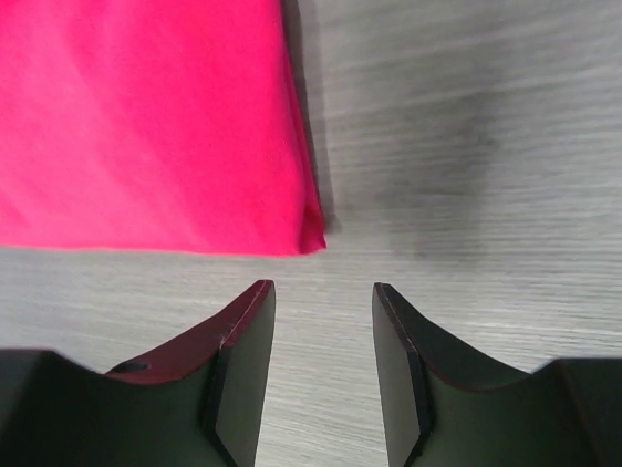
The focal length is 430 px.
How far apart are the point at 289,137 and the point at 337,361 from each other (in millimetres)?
110

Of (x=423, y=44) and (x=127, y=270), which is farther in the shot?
(x=127, y=270)

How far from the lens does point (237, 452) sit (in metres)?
0.091

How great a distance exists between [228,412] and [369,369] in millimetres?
126

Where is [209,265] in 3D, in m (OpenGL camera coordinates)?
(-0.049, -0.015, -0.213)

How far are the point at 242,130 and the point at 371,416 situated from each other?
15.0 centimetres

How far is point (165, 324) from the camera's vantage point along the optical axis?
25.2 centimetres

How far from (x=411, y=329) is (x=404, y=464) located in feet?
0.090

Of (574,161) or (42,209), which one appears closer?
(574,161)

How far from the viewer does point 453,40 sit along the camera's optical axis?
125 mm

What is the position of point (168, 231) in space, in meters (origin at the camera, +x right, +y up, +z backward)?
(-0.059, 0.001, -0.182)

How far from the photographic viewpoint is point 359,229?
6.60 inches

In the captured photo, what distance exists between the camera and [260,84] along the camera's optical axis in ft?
0.475

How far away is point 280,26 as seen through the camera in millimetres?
138

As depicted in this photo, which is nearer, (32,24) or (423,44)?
(423,44)

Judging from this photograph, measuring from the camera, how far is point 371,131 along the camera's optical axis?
0.486 feet

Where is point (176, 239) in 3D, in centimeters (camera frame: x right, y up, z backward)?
(-5.6, -0.3, -18.3)

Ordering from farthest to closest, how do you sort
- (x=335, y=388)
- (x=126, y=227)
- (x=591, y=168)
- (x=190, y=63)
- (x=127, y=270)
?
(x=127, y=270) > (x=335, y=388) > (x=126, y=227) > (x=190, y=63) > (x=591, y=168)

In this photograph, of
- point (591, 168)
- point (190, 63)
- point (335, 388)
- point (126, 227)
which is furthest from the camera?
point (335, 388)

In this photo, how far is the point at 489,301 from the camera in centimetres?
15.7

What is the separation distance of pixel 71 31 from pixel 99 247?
97 millimetres

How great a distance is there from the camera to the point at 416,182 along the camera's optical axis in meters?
0.149
